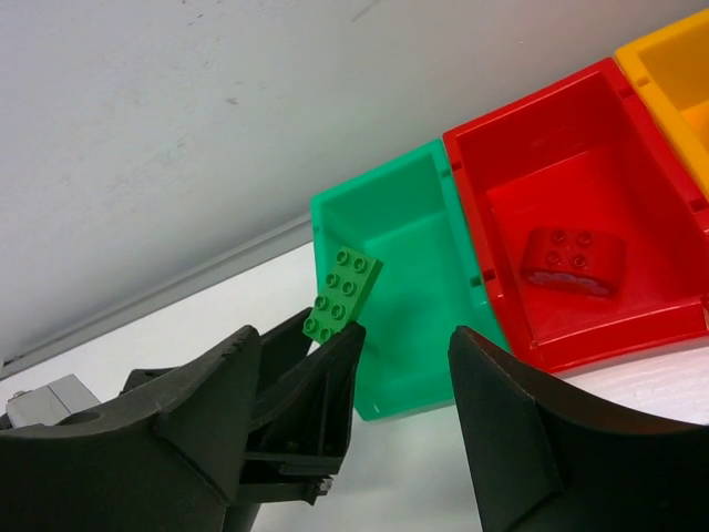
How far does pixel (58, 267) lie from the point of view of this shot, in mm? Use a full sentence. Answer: The range from the camera to pixel (58, 267) is 573mm.
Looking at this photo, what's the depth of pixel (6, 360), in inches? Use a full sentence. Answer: The distance between the lens and pixel (6, 360) is 30.0in.
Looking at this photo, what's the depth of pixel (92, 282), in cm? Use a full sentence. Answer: In camera coordinates, pixel (92, 282) has a depth of 61.0cm.
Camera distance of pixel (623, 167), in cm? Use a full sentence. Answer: Pixel (623, 167) appears at a camera distance of 31.4cm.
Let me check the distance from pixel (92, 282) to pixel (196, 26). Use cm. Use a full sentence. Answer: From pixel (92, 282) to pixel (196, 26) it is 42.8cm.
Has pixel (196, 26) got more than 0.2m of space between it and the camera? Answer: yes
